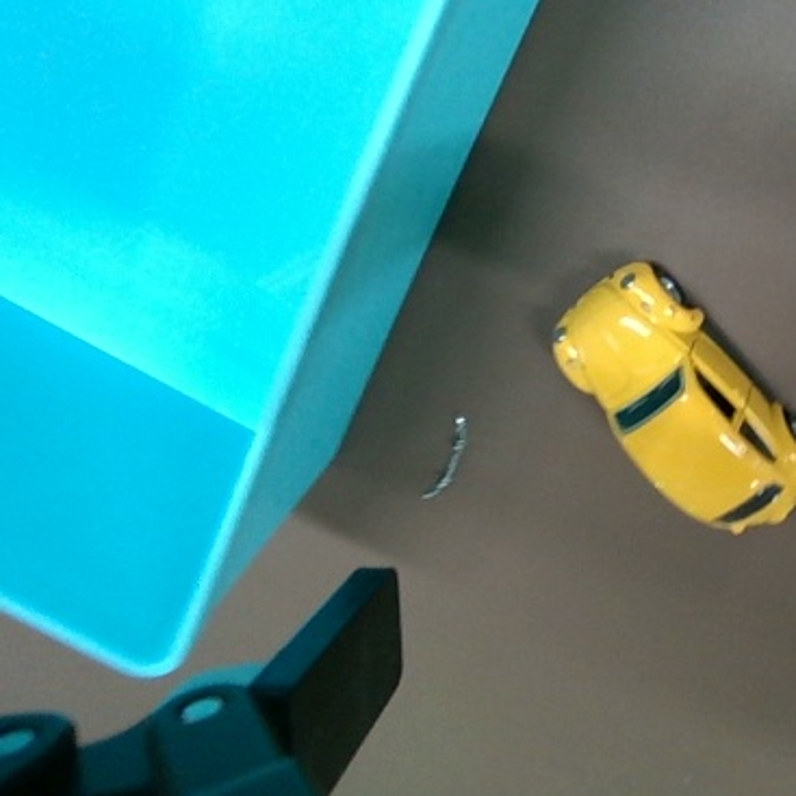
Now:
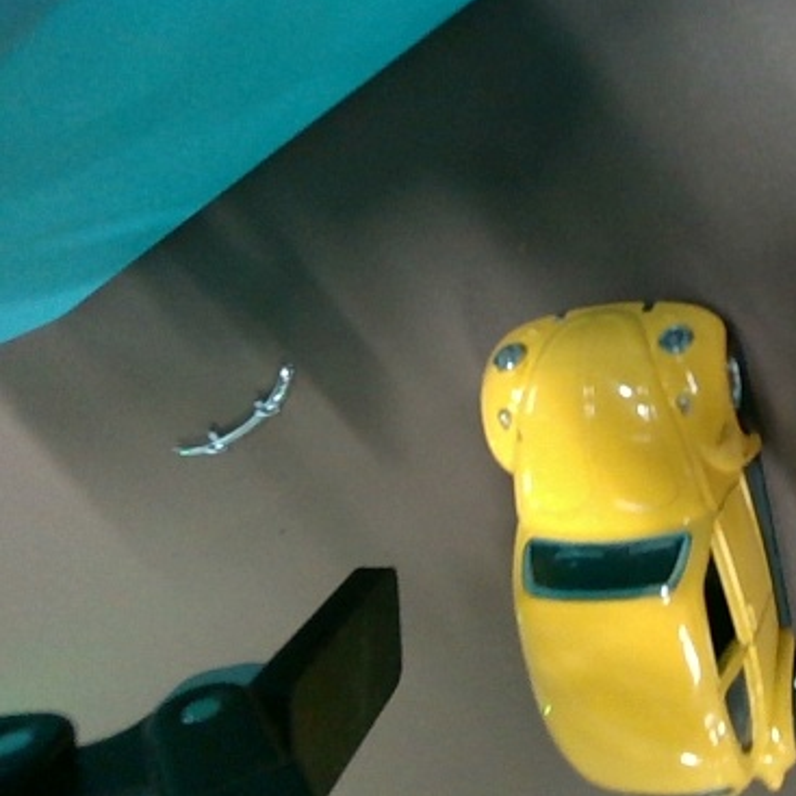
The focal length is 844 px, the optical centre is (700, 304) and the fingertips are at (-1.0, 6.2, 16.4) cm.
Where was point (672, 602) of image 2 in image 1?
[689, 399]
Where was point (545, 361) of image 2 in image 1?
[576, 327]
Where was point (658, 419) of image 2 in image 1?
[640, 323]
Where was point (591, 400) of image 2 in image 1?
[608, 334]
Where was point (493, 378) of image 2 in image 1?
[556, 347]
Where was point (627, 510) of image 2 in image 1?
[648, 371]
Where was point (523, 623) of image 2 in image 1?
[628, 450]
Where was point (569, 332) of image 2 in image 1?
[579, 308]
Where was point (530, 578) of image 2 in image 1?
[619, 428]
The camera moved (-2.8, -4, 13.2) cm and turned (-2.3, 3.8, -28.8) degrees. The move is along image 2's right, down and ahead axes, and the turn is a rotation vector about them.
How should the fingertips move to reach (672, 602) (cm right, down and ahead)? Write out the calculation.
Same point in image 1: (689, 399)
Lens distortion: small
With the camera's turn undone = (689, 399) rotated by (2.3, -3.8, 28.8) degrees = (599, 336)
Parallax in y = 336 - 602 = -266 px
Pixels from centre = 336 - 304 = 32 px
Depth = (focal length × move down - pixels from centre × move ahead) / parallax = (844 × (-4) - 32 × 13.2) / (-266) = (-3376 - 422.4) / (-266) = -3798.4 / (-266) = 14.3 cm
Right of the camera = (x - centre x) × depth / focal length = (672 - 700) × 14.3 / 844 = -0.5 cm
Down from the camera = (y - centre y) × depth / focal length = (602 - 304) × 14.3 / 844 = 5.0 cm
From the fingertips = (right, down, depth) - fingertips = (-0.5, 5.0, 14.3) - (-1.0, 6.2, 16.4) = (0.5, -1.2, -2.1) cm
Between the fingers? maybe
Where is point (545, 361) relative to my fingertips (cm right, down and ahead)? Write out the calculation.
Same point in image 1: (576, 327)
Lens distortion: small
With the camera's turn undone = (576, 327) rotated by (2.3, -3.8, 28.8) degrees = (533, 217)
Parallax in y = 217 - 361 = -144 px
Pixels from centre = 217 - 304 = -87 px
Depth = (focal length × move down - pixels from centre × move ahead) / parallax = (844 × (-4) - (-87) × 13.2) / (-144) = (-3376 - (-1148.4)) / (-144) = -2227.6 / (-144) = 15.5 cm
Right of the camera = (x - centre x) × depth / focal length = (545 - 700) × 15.5 / 844 = -2.8 cm
Down from the camera = (y - centre y) × depth / focal length = (361 - 304) × 15.5 / 844 = 1.0 cm
From the fingertips = (right, down, depth) - fingertips = (-2.8, 1.0, 15.5) - (-1.0, 6.2, 16.4) = (-1.8, -5.2, -0.9) cm
Between the fingers? no
